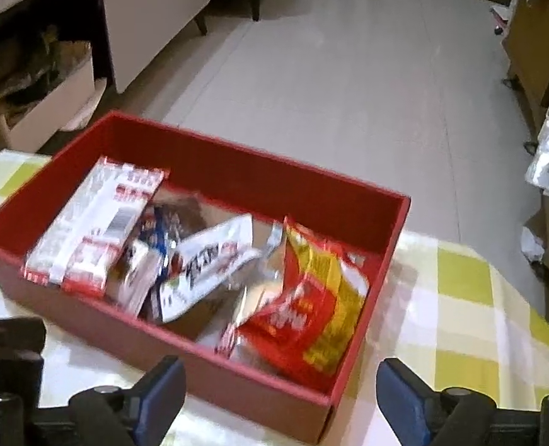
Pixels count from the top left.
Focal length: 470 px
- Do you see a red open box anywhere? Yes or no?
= yes
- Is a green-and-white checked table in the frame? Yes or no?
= yes
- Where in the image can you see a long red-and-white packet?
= (99, 223)
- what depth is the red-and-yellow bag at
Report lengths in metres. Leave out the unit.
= 0.262
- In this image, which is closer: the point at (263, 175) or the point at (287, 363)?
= point at (287, 363)
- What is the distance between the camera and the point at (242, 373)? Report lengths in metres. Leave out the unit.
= 0.236
